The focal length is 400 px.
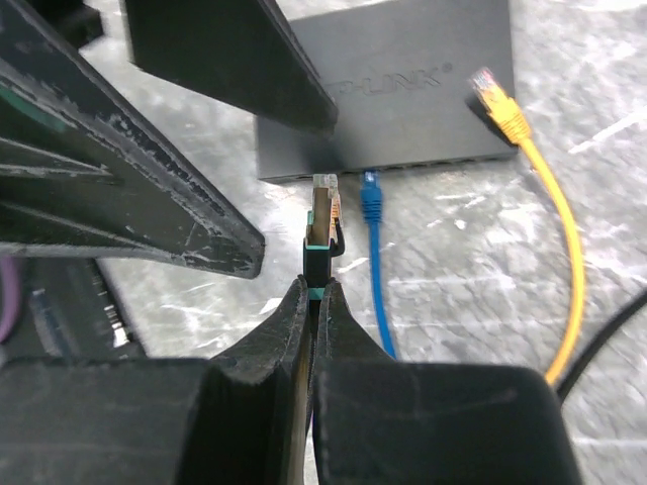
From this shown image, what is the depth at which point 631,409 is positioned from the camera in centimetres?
23.4

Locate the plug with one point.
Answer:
(335, 199)

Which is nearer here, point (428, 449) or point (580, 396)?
point (428, 449)

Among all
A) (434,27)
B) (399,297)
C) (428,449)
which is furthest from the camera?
(399,297)

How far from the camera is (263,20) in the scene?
0.117 metres

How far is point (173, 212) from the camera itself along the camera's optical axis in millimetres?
84

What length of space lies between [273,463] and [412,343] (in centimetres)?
21.2

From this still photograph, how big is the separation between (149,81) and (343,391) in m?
0.336

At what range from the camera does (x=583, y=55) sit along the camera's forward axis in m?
0.235

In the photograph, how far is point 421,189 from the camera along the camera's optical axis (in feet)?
0.850

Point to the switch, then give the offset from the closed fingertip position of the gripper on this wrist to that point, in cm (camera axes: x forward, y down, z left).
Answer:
[404, 112], offset (8.6, -9.4, -4.9)

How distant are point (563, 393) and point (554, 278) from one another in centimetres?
7.0

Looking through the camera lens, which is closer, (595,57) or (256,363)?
(256,363)

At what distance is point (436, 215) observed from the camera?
0.257 m

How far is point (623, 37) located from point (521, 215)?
4.59 inches

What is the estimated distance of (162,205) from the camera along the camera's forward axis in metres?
0.083

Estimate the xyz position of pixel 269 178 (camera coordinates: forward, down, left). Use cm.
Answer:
(25.8, -4.0, 4.0)

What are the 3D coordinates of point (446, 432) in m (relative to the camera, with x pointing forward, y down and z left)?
(0.030, 0.015, -0.009)

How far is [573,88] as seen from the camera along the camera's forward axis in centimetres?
23.7
